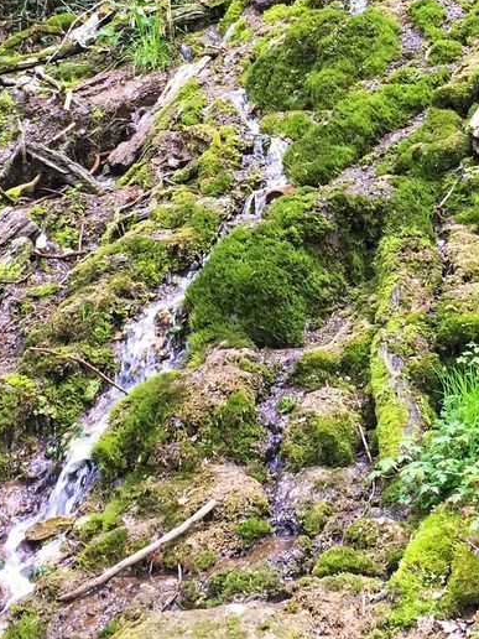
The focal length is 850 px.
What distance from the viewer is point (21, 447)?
6106 mm

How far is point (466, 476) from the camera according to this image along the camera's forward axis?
12.9 ft

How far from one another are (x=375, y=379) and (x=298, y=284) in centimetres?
116

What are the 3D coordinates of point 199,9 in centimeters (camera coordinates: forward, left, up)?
(970, 49, 364)

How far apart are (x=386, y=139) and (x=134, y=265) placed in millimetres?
2165

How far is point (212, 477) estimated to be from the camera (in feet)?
16.8

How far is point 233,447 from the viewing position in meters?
5.25

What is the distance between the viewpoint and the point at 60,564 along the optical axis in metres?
5.27

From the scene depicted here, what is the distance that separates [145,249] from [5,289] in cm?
132

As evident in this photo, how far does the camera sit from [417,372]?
4759mm

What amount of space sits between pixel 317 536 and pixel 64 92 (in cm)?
609

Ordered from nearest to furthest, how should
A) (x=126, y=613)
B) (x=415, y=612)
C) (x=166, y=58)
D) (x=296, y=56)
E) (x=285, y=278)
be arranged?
(x=415, y=612)
(x=126, y=613)
(x=285, y=278)
(x=296, y=56)
(x=166, y=58)

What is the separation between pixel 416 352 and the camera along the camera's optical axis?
483cm

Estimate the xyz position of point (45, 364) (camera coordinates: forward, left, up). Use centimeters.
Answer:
(627, 130, -26)

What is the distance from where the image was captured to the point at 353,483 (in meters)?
4.72

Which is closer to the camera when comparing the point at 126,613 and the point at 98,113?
the point at 126,613

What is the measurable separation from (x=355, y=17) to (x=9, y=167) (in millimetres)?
3602

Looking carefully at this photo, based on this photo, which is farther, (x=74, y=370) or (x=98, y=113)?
(x=98, y=113)

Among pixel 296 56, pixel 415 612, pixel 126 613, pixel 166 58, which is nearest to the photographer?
pixel 415 612

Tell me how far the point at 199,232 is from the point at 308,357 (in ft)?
5.69

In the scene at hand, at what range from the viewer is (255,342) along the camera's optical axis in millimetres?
5791

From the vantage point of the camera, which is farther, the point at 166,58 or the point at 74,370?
the point at 166,58

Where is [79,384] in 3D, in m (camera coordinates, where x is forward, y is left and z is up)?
(6.21, 1.05, -0.39)
